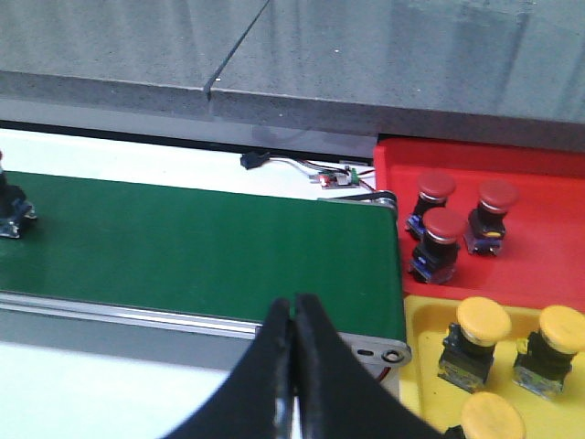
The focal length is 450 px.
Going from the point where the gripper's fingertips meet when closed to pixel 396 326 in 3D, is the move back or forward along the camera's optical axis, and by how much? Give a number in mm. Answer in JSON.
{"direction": "forward", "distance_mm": 216}

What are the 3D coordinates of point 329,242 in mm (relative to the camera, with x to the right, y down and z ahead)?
(35, 30, 397)

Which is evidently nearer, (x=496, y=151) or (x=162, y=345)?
(x=162, y=345)

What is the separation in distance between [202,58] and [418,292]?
44.0 centimetres

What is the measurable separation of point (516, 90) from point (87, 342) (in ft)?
1.864

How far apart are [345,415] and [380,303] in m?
0.294

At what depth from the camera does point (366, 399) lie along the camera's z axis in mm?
69

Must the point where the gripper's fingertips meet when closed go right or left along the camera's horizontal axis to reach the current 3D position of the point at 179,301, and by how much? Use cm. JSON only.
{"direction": "left", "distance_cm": 8.7}

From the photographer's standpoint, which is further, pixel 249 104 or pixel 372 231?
pixel 249 104

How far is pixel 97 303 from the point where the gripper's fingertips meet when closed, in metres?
0.275

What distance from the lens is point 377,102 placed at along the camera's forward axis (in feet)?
1.798

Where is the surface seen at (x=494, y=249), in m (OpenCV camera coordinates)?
(0.212, 0.041, 0.467)

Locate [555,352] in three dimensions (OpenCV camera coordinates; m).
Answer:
(0.194, 0.105, 0.332)

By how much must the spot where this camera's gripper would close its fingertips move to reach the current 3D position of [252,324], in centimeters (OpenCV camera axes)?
(-3.0, 5.3, 21.8)

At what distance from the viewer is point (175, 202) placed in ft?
1.424

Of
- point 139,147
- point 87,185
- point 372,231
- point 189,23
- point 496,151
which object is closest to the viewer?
point 372,231

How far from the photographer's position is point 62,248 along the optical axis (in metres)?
0.387

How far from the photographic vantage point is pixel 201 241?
395 mm

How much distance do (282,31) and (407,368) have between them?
56.9cm

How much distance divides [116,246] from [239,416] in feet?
1.158

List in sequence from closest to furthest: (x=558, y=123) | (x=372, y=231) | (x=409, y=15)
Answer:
(x=372, y=231), (x=558, y=123), (x=409, y=15)

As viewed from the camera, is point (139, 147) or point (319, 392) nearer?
point (319, 392)

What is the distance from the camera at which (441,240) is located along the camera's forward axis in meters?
0.404

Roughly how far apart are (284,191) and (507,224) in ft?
0.856

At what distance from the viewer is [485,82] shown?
1.953 ft

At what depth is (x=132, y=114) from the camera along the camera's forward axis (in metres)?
0.623

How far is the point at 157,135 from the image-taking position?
0.647 m
